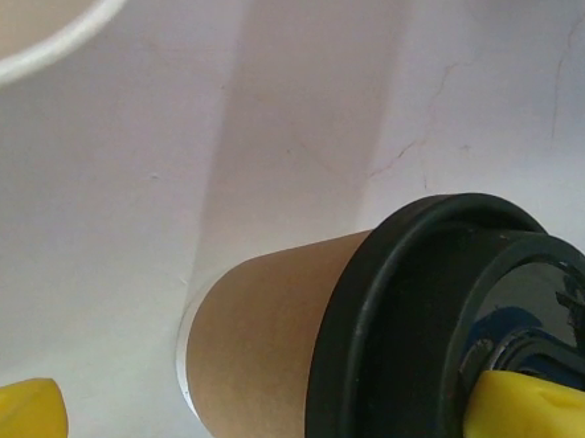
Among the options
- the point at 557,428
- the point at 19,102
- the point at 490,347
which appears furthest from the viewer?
the point at 19,102

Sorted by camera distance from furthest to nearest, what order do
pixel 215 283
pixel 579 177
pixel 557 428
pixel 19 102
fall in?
pixel 579 177 → pixel 215 283 → pixel 19 102 → pixel 557 428

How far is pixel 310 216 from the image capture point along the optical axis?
0.19 meters

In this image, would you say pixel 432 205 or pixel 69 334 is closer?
pixel 432 205

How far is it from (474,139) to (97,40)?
179 mm

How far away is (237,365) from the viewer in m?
0.12

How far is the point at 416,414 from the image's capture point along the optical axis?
0.08 metres

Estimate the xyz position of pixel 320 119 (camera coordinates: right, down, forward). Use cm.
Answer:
(1.0, -3.7, 19.6)

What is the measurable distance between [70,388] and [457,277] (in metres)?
0.10

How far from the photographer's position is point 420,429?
83 mm

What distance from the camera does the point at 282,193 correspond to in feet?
0.60

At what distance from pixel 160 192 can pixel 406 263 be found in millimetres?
85

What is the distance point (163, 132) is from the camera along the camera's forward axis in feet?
0.52

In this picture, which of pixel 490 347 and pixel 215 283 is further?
pixel 215 283

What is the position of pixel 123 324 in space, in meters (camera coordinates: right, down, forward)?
(-0.048, 0.030, 0.147)

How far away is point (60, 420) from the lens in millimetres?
92

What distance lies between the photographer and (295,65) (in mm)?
190

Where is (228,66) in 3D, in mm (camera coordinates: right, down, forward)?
(-22, -51, 172)

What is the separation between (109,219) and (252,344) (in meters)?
0.06

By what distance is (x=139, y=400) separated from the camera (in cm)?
14.8

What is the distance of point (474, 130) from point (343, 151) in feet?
0.28

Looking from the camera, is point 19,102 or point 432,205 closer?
point 432,205

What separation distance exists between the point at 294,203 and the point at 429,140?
8.1 centimetres
